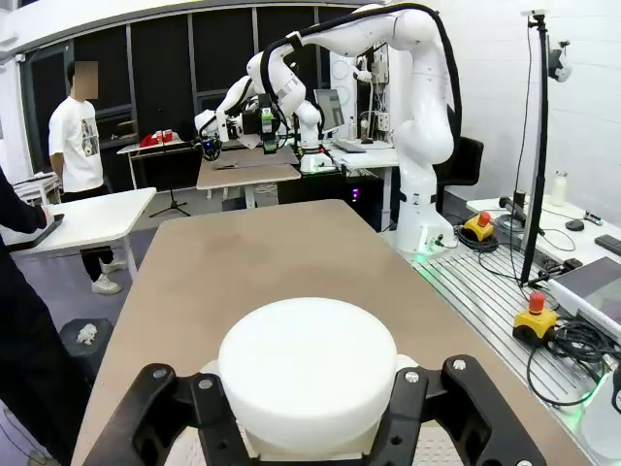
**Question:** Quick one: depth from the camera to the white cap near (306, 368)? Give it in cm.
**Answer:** The depth is 8.8 centimetres.

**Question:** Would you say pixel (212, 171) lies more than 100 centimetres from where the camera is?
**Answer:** yep

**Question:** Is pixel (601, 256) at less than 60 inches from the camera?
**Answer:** yep

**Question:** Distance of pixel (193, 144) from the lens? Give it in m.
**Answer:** Approximately 4.087 metres.

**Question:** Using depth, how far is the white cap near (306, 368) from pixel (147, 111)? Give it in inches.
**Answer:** Close to 188.7 inches.

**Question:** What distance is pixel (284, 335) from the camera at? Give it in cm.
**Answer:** I'd say 10.2 centimetres.

